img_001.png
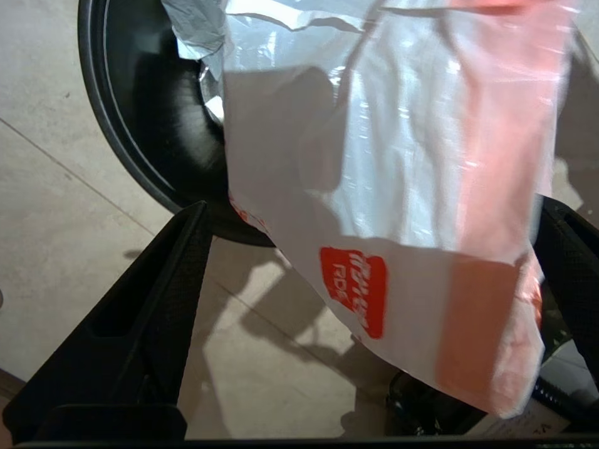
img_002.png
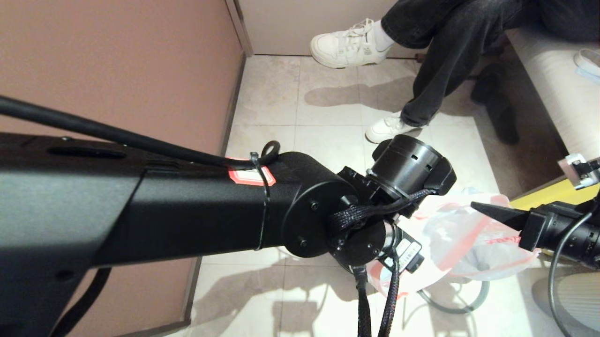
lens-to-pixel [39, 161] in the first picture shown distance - 0.542 meters
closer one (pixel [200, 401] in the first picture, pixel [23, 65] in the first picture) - pixel [23, 65] in the first picture
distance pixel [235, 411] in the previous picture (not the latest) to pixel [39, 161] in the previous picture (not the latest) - 0.465 meters
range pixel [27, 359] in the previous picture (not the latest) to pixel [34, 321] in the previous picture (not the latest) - 0.063 meters
